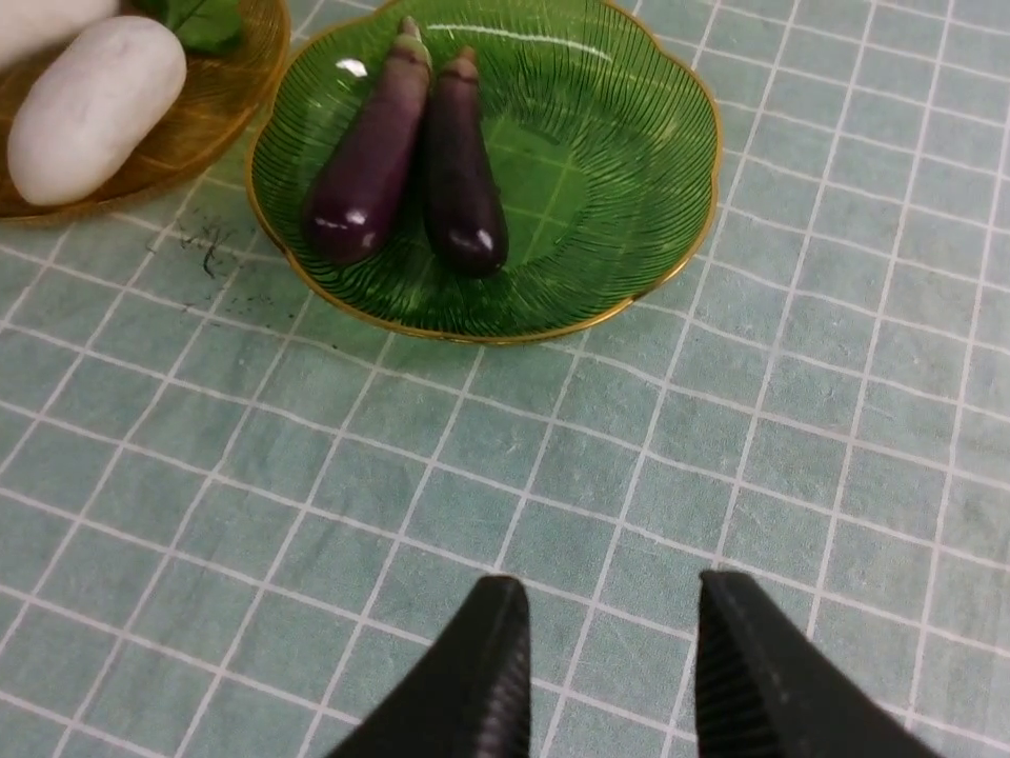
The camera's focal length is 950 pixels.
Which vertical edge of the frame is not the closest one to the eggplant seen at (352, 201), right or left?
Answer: right
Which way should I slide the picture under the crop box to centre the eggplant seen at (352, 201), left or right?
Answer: right
